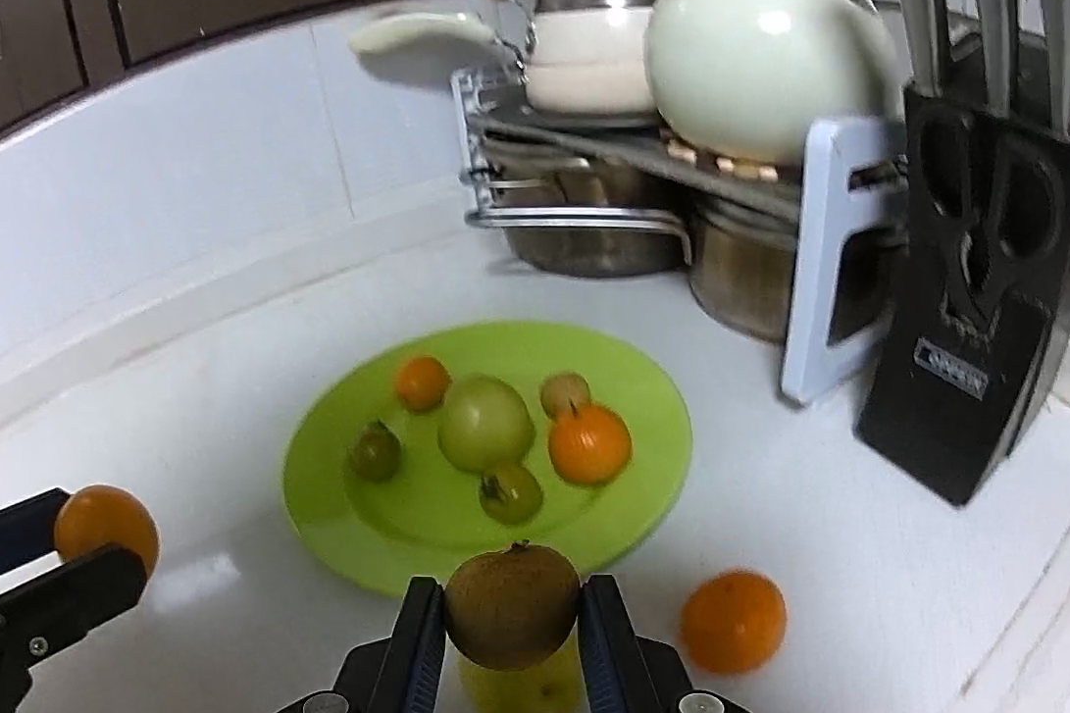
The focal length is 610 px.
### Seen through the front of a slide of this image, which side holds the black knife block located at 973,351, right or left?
Right.

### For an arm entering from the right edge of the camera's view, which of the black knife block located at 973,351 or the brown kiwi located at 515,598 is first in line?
The black knife block.

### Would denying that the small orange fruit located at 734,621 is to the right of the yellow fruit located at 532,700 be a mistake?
Yes.

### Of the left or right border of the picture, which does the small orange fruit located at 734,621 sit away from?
Left.

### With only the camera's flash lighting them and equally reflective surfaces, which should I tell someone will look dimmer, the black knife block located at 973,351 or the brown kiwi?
The black knife block.

